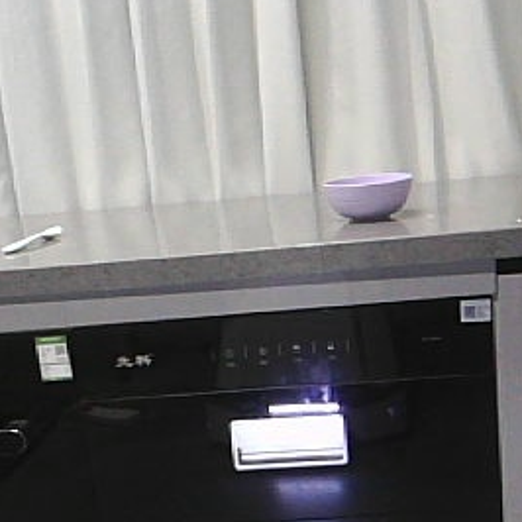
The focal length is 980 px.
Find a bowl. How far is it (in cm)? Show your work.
Location: (362, 195)
Edge pixels: (328, 197), (407, 197)
Size in pixels = 407 − 328 = 79 px
Real size ≈ 11.2 cm
Distance = focal length × real size ÷ size in pixels = 980 × 11.2 ÷ 79 = 138.9 cm
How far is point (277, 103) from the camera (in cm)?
183.0
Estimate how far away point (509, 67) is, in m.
1.791
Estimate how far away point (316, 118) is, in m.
1.855
